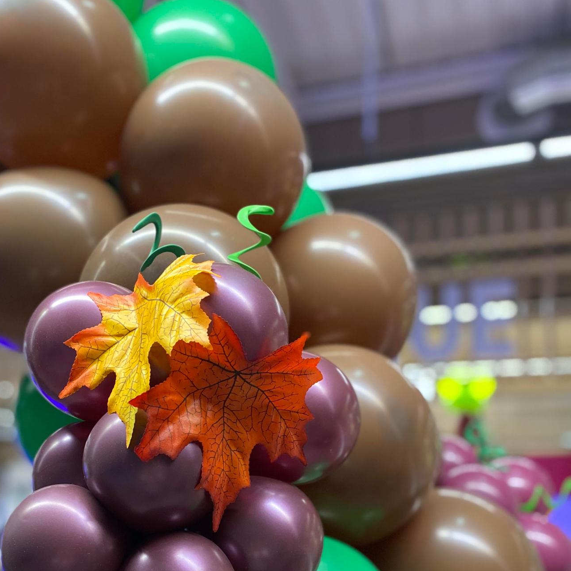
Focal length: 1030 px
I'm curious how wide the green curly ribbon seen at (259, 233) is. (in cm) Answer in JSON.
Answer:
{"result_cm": 3.5}
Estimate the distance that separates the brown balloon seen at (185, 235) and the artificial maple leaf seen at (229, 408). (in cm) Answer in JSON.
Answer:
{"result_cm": 26.4}
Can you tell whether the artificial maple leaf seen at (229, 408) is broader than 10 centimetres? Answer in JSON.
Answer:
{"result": true}
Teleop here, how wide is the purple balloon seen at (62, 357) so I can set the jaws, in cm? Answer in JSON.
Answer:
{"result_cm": 11.8}
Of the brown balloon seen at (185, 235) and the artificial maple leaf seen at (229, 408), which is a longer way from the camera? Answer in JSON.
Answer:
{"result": "brown balloon"}
